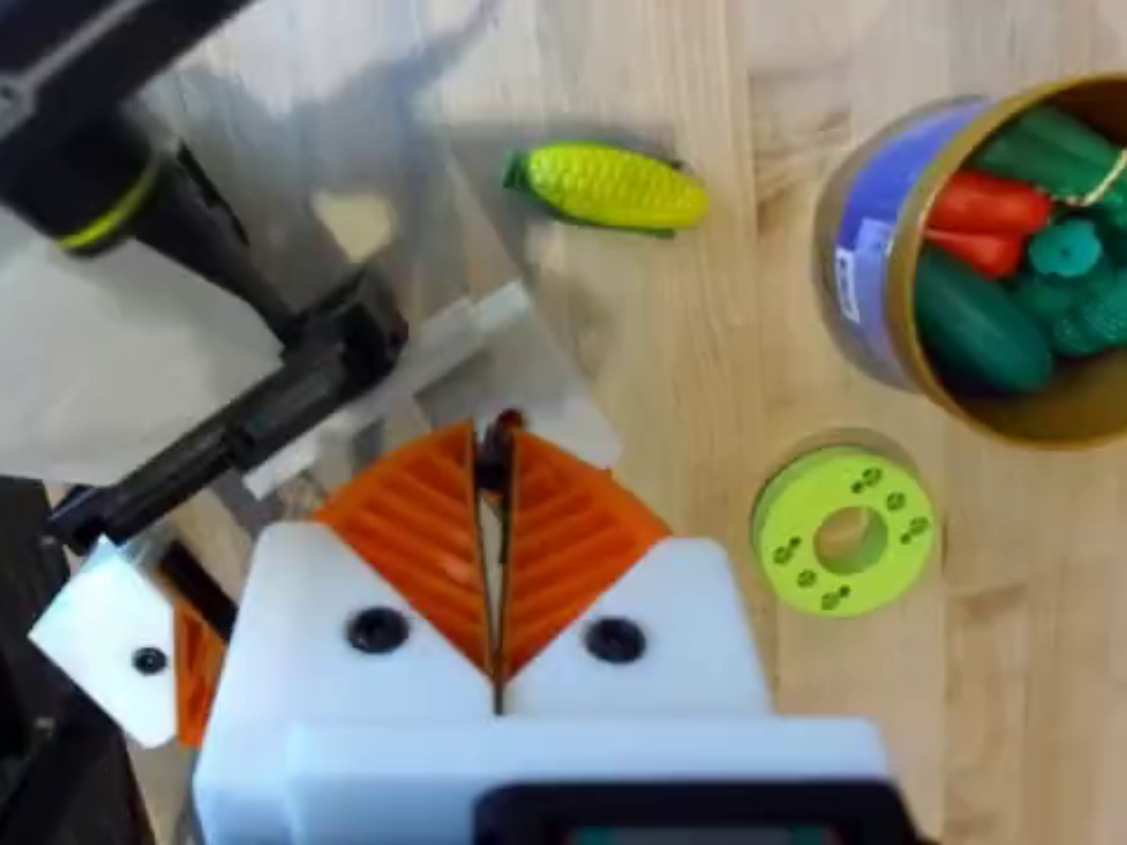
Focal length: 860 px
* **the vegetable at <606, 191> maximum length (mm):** 89
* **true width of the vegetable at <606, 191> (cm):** 3.4
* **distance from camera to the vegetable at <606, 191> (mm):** 362
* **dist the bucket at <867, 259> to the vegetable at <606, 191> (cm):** 10.8
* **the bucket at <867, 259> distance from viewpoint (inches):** 13.5
